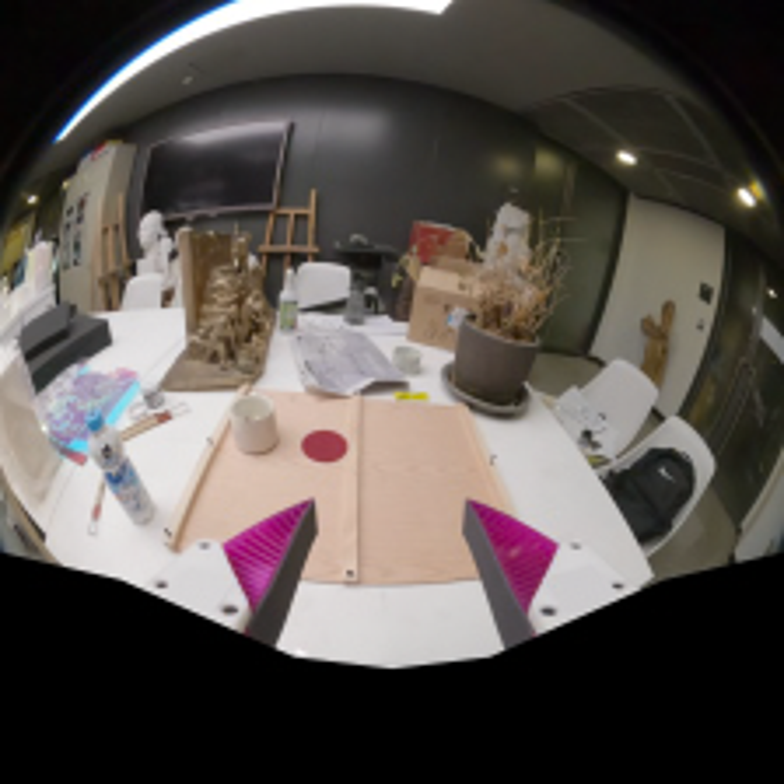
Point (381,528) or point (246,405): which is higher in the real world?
point (246,405)
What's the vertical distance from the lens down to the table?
roughly 41.8 cm
